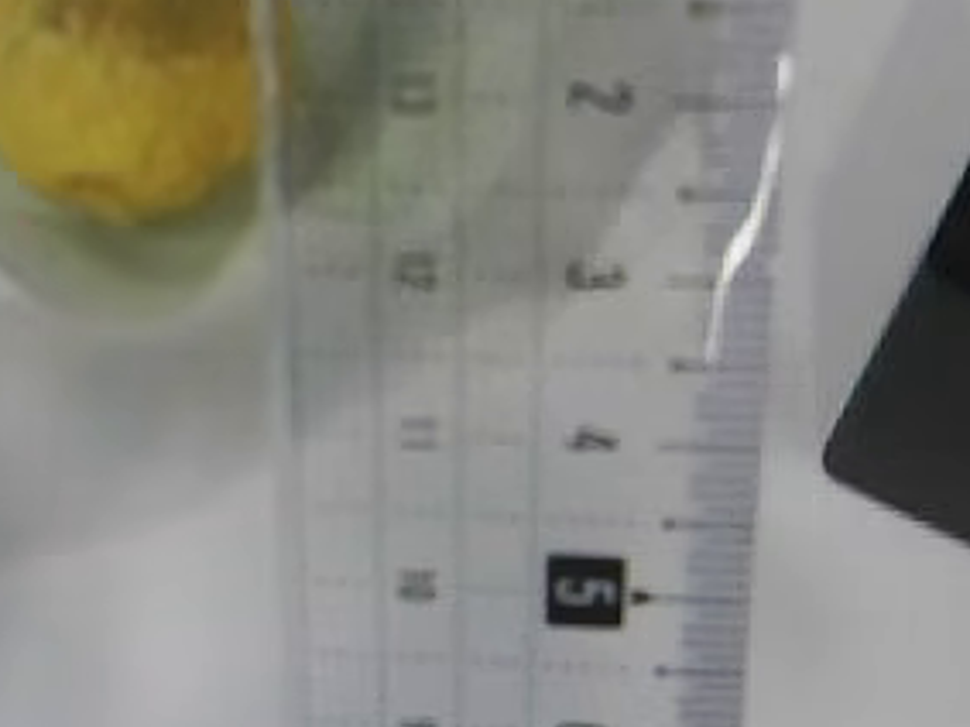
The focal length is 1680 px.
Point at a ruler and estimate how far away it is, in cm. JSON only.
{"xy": [529, 217], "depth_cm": 10.5}
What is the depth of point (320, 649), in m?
0.116
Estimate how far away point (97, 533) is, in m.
0.393
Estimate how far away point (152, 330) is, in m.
0.408
